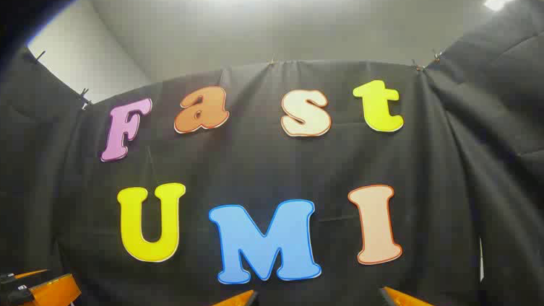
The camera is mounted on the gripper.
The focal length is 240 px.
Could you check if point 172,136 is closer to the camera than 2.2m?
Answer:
yes
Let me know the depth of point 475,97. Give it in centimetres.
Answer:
61.5cm
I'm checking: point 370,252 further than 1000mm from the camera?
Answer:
no
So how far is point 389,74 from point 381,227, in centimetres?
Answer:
80.8cm
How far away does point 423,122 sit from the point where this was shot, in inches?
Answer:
32.0in
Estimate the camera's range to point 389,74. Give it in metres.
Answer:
0.957m
